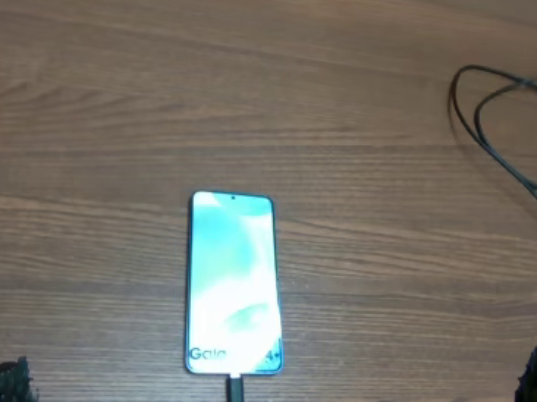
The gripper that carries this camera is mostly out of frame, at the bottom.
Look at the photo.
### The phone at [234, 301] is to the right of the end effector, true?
no

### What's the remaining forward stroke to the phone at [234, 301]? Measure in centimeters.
around 24.7cm

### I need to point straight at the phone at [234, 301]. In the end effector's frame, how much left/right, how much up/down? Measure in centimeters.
2.2cm to the left and 15.4cm down

